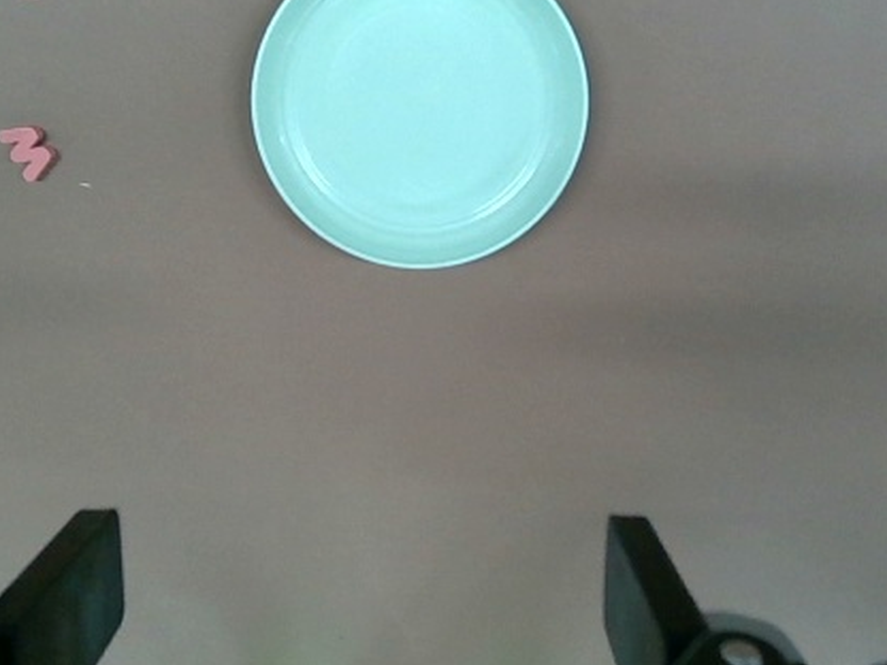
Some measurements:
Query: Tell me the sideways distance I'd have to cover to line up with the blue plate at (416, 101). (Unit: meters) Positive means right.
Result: 0.009
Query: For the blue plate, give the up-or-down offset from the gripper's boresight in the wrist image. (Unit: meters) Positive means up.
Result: 0.100
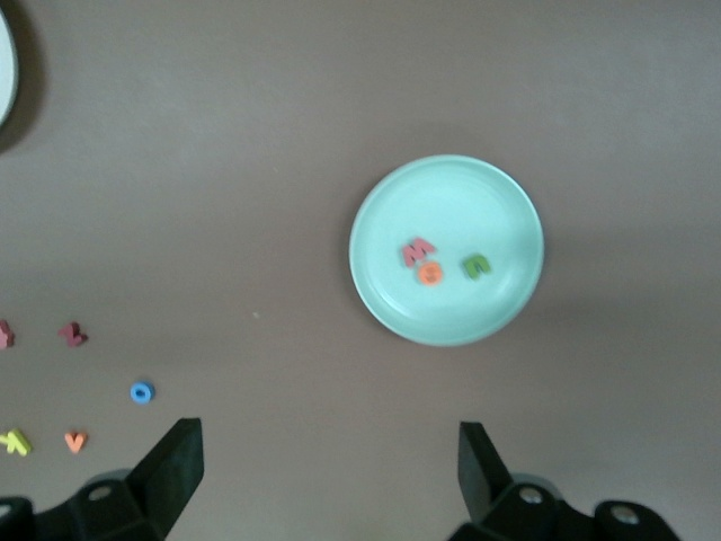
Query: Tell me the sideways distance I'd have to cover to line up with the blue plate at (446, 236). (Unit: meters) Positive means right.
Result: 0.102
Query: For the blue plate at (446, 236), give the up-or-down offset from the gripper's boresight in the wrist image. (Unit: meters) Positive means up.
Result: 0.063
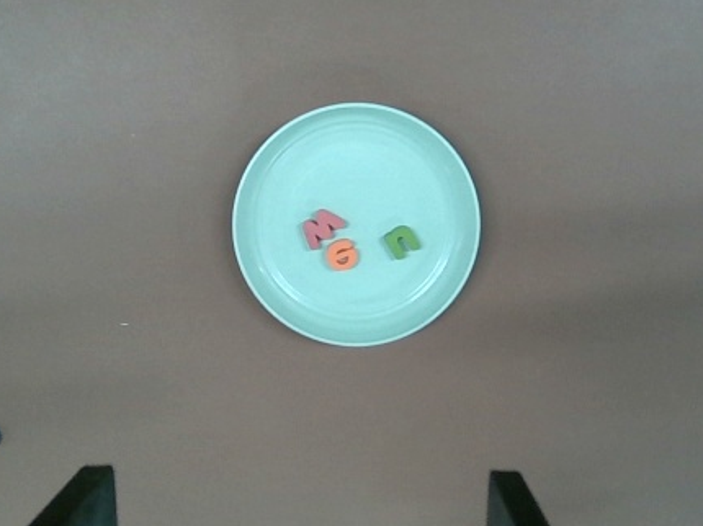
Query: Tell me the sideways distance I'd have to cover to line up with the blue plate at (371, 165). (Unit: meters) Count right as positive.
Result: 0.033
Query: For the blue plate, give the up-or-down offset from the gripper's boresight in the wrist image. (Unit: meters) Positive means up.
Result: 0.090
